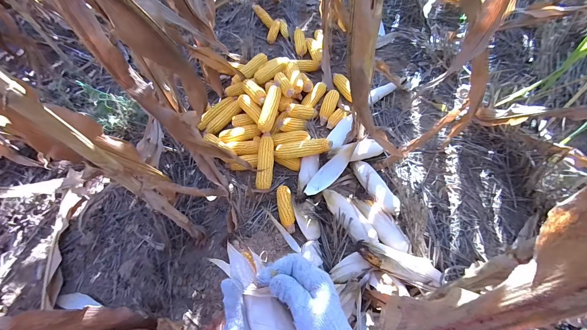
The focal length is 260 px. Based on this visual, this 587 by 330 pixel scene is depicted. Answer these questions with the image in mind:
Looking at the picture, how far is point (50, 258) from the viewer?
0.773 meters

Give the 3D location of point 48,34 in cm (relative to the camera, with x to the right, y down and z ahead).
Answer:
(-114.3, -60.9, 120.0)

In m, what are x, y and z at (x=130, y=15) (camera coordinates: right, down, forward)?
(-0.220, -0.203, 0.347)

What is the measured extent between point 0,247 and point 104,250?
0.378m

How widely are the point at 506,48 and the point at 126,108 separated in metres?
1.602

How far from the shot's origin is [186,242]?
0.828 meters

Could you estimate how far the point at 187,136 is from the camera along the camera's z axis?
666 mm

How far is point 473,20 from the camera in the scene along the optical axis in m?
0.529

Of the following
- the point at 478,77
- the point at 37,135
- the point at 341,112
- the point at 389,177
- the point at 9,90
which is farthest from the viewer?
the point at 341,112

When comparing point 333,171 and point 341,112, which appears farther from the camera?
point 341,112

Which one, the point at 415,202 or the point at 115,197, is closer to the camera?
the point at 415,202

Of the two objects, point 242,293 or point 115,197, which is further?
point 115,197

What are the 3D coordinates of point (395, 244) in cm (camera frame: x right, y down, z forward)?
(28.9, 22.6, 73.1)

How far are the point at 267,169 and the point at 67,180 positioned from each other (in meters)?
0.697

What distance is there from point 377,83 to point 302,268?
0.960 metres

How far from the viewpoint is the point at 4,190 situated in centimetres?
80.0

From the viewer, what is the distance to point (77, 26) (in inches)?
16.45

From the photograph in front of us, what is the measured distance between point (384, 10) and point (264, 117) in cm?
95.1

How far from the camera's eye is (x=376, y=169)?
87.7 cm

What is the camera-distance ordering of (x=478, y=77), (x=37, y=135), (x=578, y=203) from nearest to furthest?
(x=578, y=203) → (x=37, y=135) → (x=478, y=77)

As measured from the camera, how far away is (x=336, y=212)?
0.767 m

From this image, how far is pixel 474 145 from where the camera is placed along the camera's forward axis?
0.904 m

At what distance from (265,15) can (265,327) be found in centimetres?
151.9
